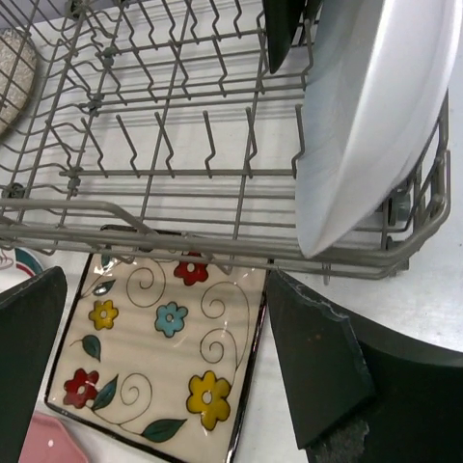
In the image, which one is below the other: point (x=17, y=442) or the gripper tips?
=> In the image, point (x=17, y=442) is below the gripper tips.
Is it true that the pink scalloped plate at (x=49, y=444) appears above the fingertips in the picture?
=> No.
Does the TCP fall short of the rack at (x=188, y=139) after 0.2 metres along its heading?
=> yes
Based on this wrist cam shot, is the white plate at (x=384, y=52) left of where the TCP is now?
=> no
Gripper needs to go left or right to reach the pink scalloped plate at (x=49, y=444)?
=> Left.
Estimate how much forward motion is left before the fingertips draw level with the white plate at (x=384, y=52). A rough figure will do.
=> 1 inch ahead.
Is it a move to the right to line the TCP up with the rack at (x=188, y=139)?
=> yes
